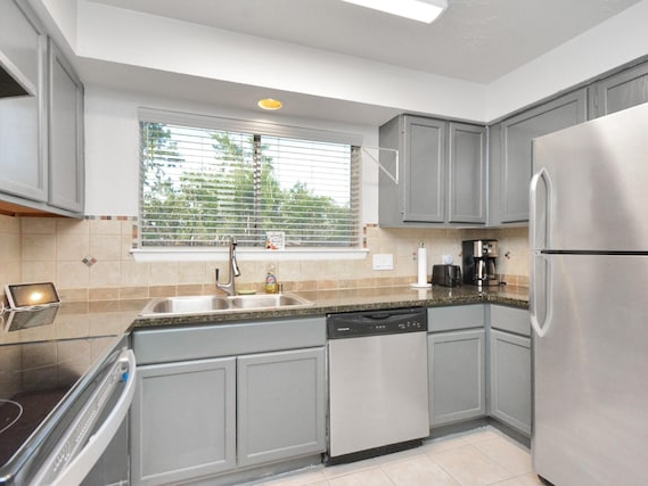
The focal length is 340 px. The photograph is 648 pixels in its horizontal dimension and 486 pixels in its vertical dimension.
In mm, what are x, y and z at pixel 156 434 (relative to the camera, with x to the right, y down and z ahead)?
(-779, 888, 1556)

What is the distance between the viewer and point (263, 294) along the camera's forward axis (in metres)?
2.26

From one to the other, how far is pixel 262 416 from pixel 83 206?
1.58 metres

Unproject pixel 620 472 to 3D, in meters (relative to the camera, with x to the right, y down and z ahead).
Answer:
(1.19, 0.92, 1.38)

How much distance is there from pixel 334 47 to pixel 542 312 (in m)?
1.89

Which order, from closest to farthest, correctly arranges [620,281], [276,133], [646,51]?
1. [620,281]
2. [646,51]
3. [276,133]

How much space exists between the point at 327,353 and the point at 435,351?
2.40ft

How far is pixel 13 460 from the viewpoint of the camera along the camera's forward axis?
0.51m

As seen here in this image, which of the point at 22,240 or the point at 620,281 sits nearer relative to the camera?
the point at 620,281

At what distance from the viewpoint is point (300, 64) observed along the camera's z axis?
206 cm

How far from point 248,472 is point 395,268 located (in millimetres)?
1713

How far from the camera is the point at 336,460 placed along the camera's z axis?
1.90m

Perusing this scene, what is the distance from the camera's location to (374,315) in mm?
1931

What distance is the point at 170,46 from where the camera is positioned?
5.95ft

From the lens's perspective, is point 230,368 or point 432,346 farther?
point 432,346

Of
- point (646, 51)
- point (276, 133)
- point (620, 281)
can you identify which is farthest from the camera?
point (276, 133)

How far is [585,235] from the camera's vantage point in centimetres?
150

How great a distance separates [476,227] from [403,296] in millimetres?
955

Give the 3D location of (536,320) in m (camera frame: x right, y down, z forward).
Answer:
(1.05, 0.38, 1.70)

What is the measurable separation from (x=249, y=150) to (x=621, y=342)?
226 cm

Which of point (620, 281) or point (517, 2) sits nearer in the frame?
point (620, 281)

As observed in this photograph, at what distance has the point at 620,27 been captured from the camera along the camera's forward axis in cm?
184

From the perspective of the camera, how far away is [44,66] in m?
1.45
